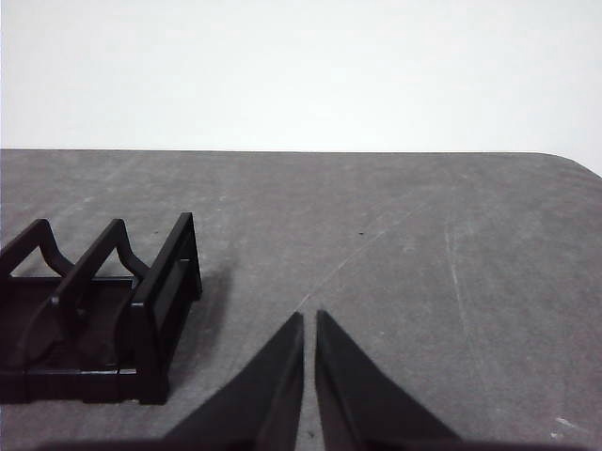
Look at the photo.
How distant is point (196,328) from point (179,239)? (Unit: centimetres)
7.3 centimetres.
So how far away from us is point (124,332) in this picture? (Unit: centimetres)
28.5 centimetres.
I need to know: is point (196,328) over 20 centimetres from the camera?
Yes.
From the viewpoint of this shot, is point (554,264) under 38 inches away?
Yes.
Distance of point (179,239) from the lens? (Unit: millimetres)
309 millimetres.
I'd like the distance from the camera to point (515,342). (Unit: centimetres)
31.9 centimetres.
